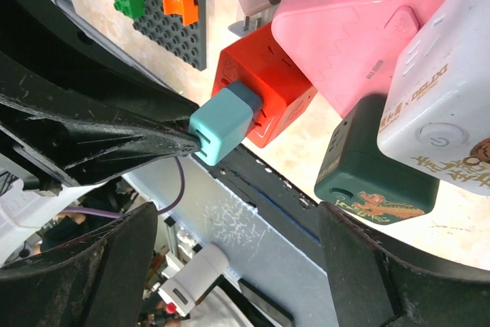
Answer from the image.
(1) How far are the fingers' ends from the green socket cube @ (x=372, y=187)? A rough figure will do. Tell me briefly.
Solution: It measures 7 centimeters.
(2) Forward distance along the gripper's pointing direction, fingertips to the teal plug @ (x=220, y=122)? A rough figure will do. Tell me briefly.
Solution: Around 5 centimeters forward.
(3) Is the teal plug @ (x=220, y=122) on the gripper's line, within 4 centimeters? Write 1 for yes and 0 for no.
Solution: 1
